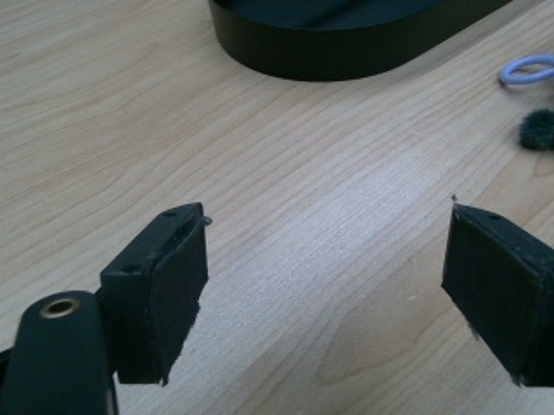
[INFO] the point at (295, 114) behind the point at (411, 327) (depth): 6.9 cm
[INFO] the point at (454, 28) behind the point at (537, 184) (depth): 6.4 cm
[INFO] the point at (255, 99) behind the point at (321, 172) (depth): 3.5 cm
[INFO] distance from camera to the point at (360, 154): 17.7 cm
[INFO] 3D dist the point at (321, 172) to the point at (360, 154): 2.2 cm
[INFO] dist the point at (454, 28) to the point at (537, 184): 11.7 cm
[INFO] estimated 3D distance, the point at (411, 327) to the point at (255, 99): 14.1 cm
